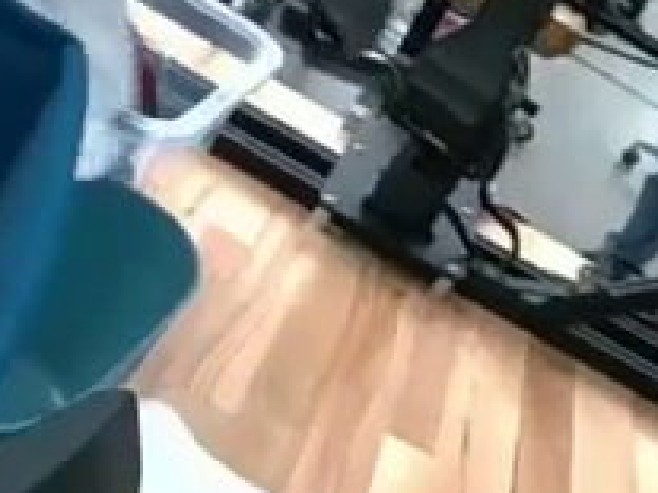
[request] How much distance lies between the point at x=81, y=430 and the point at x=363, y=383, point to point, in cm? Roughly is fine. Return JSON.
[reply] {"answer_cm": 62}
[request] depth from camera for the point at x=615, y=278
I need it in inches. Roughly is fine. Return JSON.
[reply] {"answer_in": 36}
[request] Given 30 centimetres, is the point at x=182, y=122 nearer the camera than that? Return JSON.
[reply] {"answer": false}
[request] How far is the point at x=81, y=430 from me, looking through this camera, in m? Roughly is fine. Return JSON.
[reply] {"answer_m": 0.09}
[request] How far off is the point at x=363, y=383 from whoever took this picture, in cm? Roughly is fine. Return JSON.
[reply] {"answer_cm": 71}
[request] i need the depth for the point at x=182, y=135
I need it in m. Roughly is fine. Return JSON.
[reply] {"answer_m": 0.52}
